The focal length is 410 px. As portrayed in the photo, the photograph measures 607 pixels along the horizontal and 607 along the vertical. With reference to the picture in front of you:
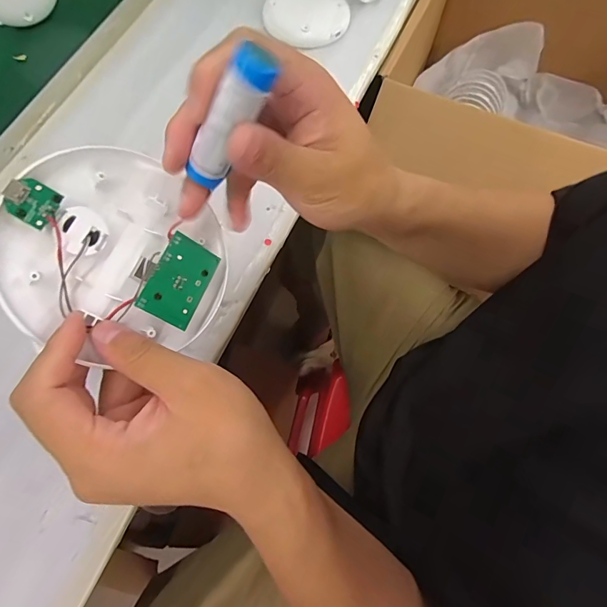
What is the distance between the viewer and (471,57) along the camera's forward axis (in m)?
0.78

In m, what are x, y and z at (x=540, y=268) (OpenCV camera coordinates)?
(0.181, -0.027, 0.311)

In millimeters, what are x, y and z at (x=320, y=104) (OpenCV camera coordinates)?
(8, -96, 196)

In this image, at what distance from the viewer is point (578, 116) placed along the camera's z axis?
32.06 inches

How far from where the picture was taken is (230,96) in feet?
0.55

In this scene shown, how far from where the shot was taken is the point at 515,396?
0.29m

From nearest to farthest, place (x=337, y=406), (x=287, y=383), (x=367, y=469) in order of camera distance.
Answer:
(x=367, y=469)
(x=337, y=406)
(x=287, y=383)

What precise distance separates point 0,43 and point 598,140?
3.378 feet

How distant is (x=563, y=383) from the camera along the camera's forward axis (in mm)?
251

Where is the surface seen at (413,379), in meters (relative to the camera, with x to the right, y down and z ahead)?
(0.112, 0.078, 0.415)

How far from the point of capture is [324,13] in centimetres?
50.6

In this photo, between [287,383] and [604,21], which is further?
[287,383]

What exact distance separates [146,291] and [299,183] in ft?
0.31

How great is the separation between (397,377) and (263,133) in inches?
13.16

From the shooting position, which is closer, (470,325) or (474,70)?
(470,325)

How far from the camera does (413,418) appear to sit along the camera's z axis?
1.234ft

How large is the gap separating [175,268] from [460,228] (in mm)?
198

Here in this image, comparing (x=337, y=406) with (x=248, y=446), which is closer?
(x=248, y=446)

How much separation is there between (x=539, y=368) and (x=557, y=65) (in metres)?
0.78

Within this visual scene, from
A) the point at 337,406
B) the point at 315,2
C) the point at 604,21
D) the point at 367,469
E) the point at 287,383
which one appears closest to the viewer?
the point at 367,469

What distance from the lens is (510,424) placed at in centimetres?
27.5

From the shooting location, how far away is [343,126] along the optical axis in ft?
0.68

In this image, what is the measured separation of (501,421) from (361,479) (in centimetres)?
18.2
